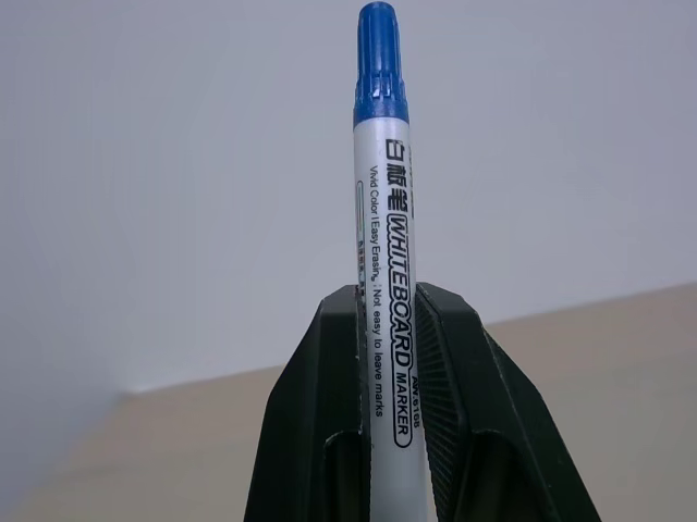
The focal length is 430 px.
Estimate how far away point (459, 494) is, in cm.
6.3
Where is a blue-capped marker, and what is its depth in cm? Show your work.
Pixel: (384, 325)
Endpoints: (359, 263), (413, 261)
Apparent size = √((413 − 359)² + (263 − 261)²) = 54 px
Physical size ≈ 1.2 cm
Distance from the camera = focal length × physical size / apparent size = 430 × 1.2 / 54 = 9.6 cm
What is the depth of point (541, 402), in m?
0.06
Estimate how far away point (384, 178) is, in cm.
9.8
